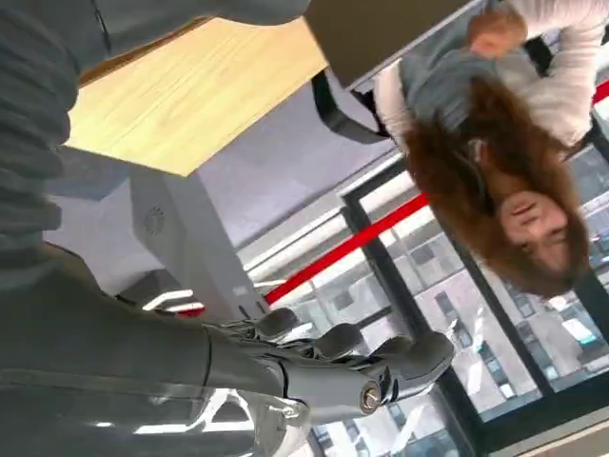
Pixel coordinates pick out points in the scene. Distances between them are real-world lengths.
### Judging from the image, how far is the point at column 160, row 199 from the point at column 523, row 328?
2.72 m

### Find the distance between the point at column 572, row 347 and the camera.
2.74 m

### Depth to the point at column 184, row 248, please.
1.33 m

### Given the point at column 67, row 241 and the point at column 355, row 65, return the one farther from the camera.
the point at column 67, row 241

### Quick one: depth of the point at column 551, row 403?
2.71 m

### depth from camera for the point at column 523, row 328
2.90 m

